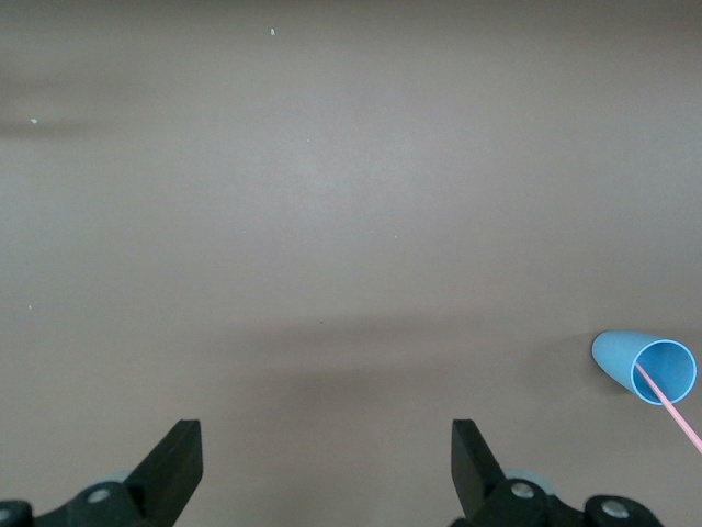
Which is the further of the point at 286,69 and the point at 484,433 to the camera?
the point at 484,433

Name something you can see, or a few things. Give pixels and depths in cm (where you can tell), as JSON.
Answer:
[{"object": "chopstick", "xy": [687, 429]}, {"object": "cup", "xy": [631, 356], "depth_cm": 50.2}]

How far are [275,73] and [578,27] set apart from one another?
0.400 meters

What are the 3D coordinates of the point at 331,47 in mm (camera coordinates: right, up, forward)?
(-29, 285, 548)

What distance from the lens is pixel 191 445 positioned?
14.2 cm

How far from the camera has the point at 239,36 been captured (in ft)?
1.785

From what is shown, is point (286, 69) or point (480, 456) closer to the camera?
point (480, 456)

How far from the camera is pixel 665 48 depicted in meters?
0.556

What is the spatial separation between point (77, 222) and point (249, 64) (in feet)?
1.016

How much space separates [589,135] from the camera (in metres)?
0.565

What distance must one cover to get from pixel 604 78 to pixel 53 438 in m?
0.898

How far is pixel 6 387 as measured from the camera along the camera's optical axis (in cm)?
58.0

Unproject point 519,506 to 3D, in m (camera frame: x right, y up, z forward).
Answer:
(0.038, -0.055, 0.098)

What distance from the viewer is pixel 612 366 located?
21.19 inches

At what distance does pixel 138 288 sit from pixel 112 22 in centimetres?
34.3

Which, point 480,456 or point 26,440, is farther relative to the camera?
point 26,440

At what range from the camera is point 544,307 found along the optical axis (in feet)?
1.922

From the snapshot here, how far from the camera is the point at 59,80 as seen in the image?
545 mm
